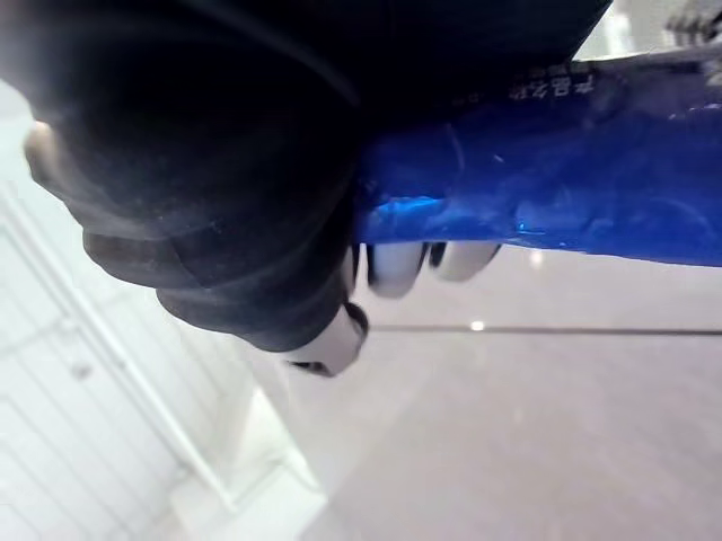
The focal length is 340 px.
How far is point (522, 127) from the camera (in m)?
0.07
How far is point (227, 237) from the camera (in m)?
0.06
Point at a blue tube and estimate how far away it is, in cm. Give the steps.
Location: (580, 157)
Edge pixels: (539, 70), (539, 247)
Size in the image = 247 − 70 = 177 px
True size ≈ 3.7 cm
Distance = focal length × true size / size in the image = 340 × 3.7 / 177 = 7.1 cm
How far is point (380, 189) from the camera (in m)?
0.08
